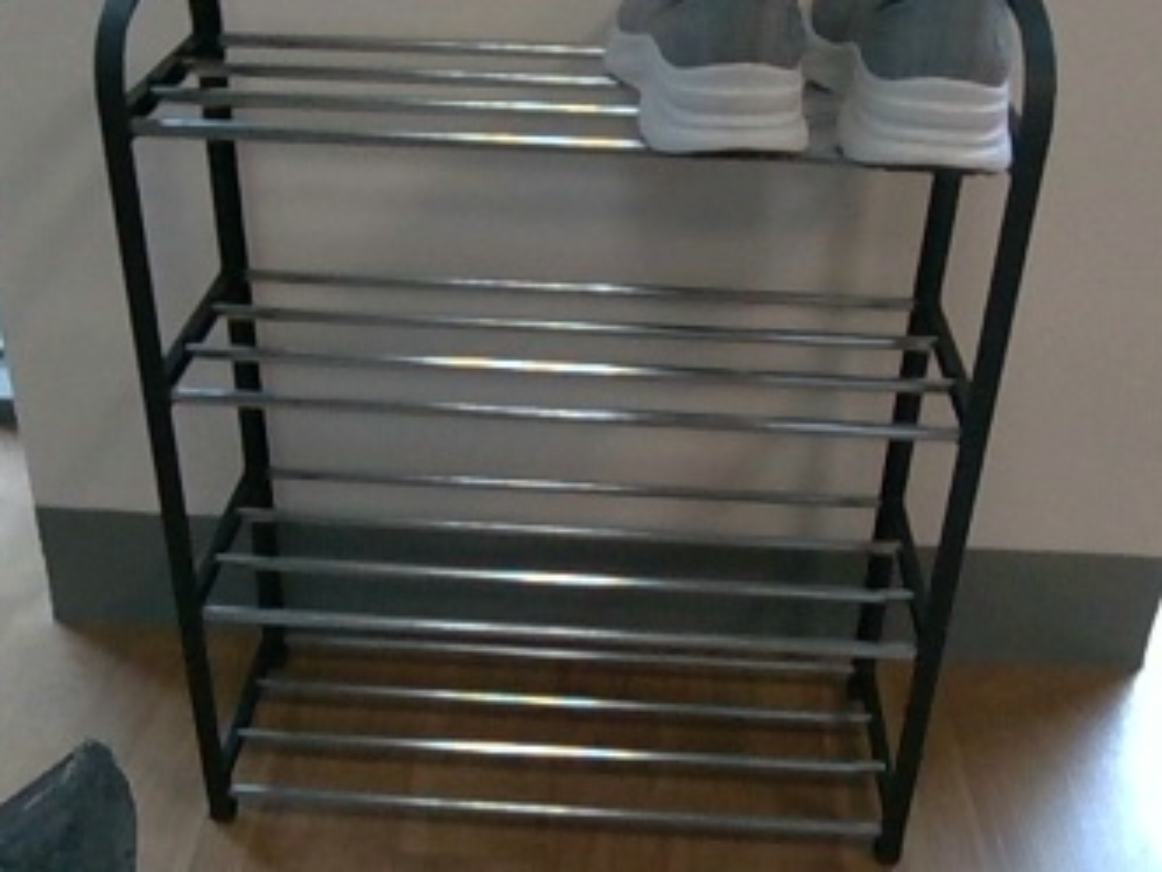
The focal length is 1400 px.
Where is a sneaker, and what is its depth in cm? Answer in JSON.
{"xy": [708, 40], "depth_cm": 65.2}
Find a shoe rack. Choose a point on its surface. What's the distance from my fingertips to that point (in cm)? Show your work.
Where the fingertips would meet: pixel (684, 793), depth ≈ 10.2 cm
Shoe rack: pixel (778, 670), depth ≈ 107.7 cm
Ahead = object depth - fingertip depth = 107.7 - 10.2 = 97.5 cm
Right of the fingertips ≈ 15.8 cm
Down from the fingertips ≈ 11.1 cm
Total distance = √(ahead² + right² + down²) = √(97.5² + 15.8² + 11.1²) = 99.4 cm
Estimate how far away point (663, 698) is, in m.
1.050
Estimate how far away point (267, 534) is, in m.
1.091
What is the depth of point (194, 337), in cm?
91.7
